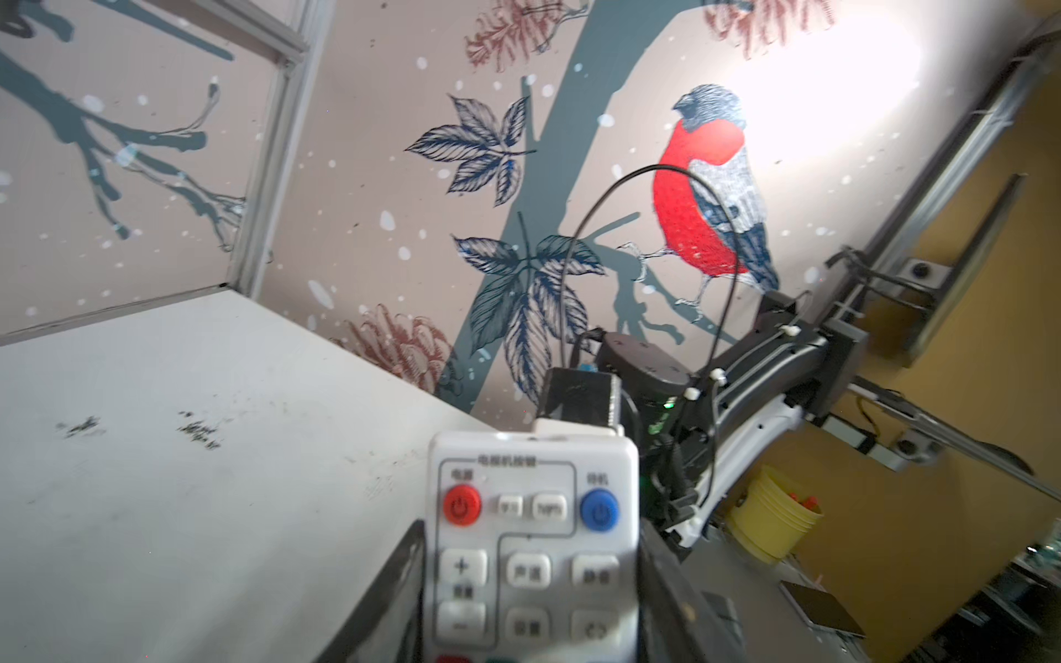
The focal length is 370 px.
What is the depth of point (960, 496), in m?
0.721
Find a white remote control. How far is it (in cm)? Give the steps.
Location: (532, 500)
Edges: (426, 547), (636, 548)
Span in pixels = sqrt((636 - 426)^2 + (548 - 547)^2) = 210 px
Physical span: about 4.4 cm
Depth = focal length * physical span / span in pixels = 370 * 4.4 / 210 = 7.8 cm
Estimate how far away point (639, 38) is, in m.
0.567
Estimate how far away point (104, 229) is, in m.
0.491
